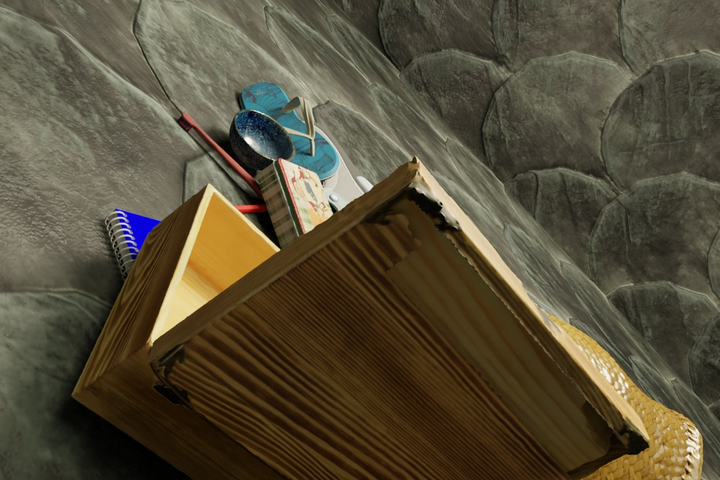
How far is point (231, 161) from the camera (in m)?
0.98
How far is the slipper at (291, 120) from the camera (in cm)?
114.2
